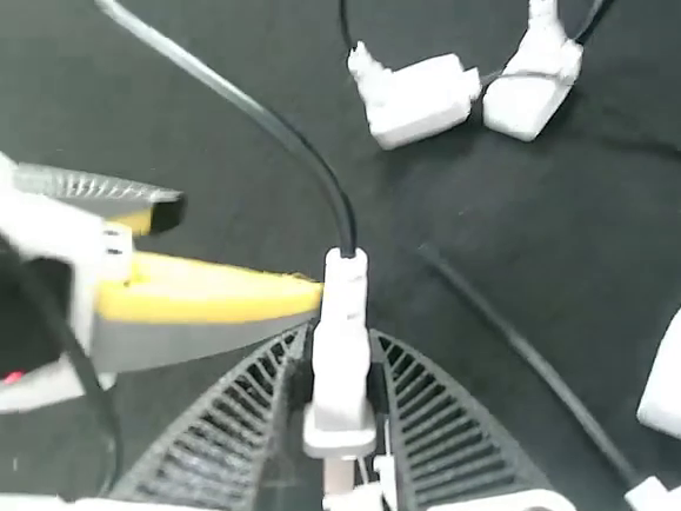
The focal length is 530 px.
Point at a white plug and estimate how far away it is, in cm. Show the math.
Location: (414, 103)
Edges: (363, 100), (462, 66)
Apparent size = sqrt((462 - 363)^2 + (100 - 66)^2) = 105 px
Physical size: about 5.4 cm
Depth = focal length * physical size / apparent size = 530 * 5.4 / 105 = 27.3 cm
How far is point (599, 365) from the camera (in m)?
0.217
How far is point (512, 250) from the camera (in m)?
0.247
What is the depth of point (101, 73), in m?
0.381
